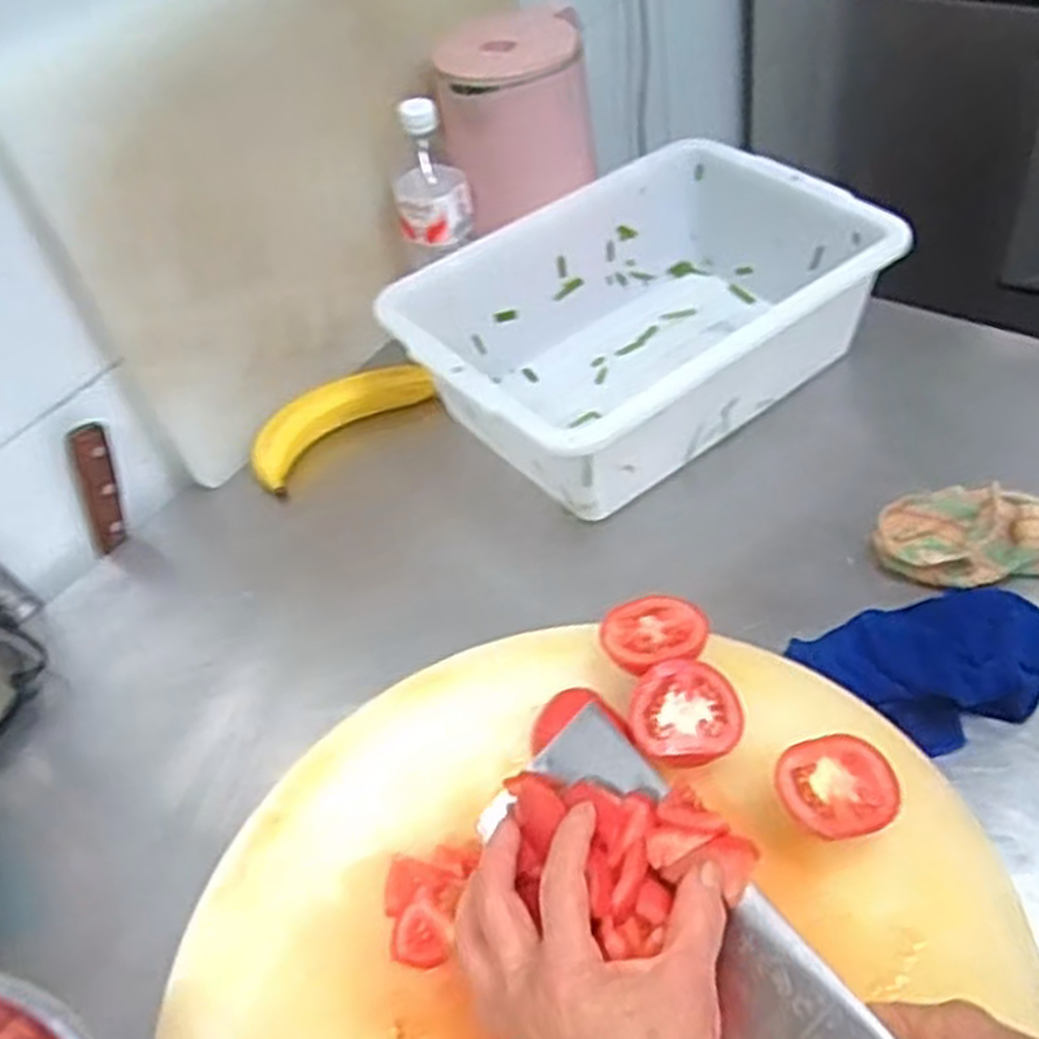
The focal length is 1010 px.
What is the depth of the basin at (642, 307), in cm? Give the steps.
Edges: (474, 437), (842, 188)
True size ~ 40.0 cm
Size in the image = sqrt((842 - 474)**2 + (437 - 188)**2) = 444 px
Distance from the camera = focal length * true size / size in the image = 1010 * 40.0 / 444 = 91.0 cm
